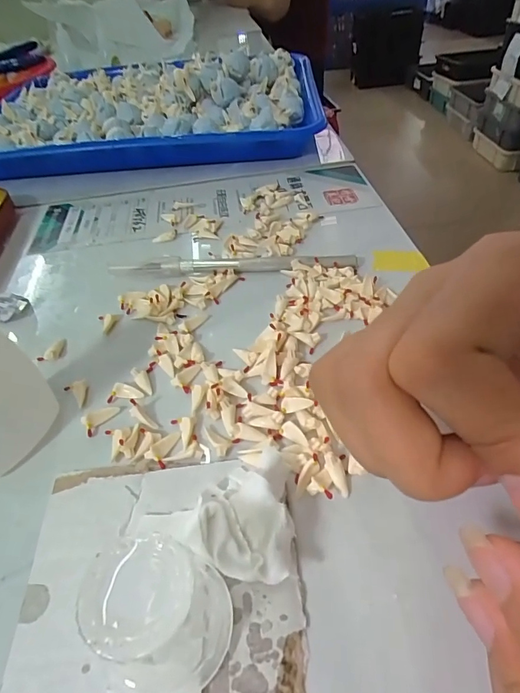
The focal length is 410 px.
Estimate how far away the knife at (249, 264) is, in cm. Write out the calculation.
Edges: (109, 267), (358, 263)
Actual size across the line of sight ≈ 15.0 cm
Size in the image = √((358 − 109)² + (267 − 263)²) = 249 px
Distance = focal length × actual size ÷ size in the image = 410 × 15.0 ÷ 249 = 24.7 cm
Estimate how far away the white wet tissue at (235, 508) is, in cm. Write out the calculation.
Edges: (269, 448), (269, 584)
Actual size across the line of sight ≈ 4.7 cm
Size in the image = 584 − 448 = 136 px
Distance = focal length × actual size ÷ size in the image = 410 × 4.7 ÷ 136 = 14.2 cm
